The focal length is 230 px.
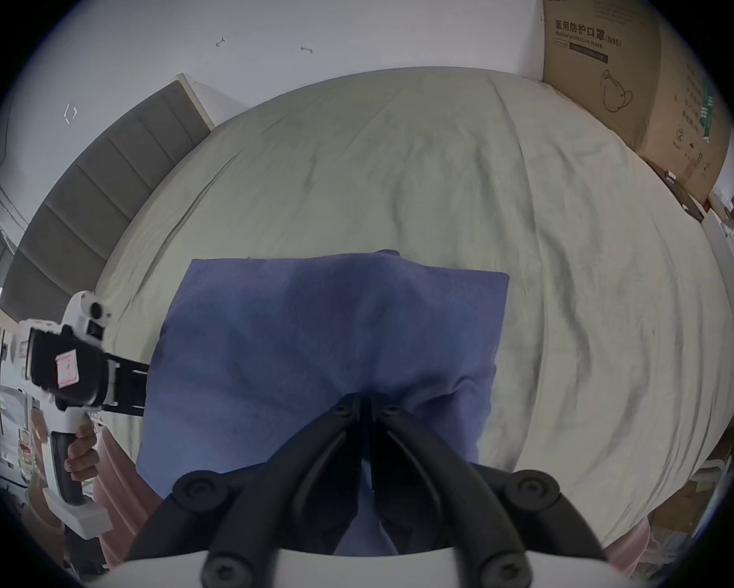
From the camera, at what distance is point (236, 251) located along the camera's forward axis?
0.694ft

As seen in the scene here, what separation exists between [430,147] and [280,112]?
0.51m

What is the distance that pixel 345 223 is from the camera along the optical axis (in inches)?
7.63

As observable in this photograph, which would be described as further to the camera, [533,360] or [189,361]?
[189,361]

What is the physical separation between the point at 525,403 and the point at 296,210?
0.25 meters

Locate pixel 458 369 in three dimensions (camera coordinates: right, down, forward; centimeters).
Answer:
(4.7, 3.8, 10.7)

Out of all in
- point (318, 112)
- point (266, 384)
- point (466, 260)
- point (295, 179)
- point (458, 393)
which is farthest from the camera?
point (318, 112)

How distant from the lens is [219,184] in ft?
1.04

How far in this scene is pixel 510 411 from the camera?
0.10m

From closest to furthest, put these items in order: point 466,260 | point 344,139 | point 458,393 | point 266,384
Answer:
point 458,393 < point 266,384 < point 466,260 < point 344,139

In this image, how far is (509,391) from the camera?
109 mm

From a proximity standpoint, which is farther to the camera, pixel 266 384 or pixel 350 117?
pixel 350 117

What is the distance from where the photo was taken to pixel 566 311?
120 mm

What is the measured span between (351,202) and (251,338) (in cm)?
14.7

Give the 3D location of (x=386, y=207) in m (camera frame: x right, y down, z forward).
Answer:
(0.018, -0.076, 0.194)

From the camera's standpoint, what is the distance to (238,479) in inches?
1.70

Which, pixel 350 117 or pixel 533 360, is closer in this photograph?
pixel 533 360

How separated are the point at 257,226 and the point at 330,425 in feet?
0.71

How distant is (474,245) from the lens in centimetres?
15.8

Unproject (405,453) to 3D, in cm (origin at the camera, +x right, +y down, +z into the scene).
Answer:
(1.3, 5.2, 6.3)

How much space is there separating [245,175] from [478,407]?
404 mm

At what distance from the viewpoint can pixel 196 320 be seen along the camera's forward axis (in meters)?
0.14

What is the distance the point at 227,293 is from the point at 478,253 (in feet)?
0.61
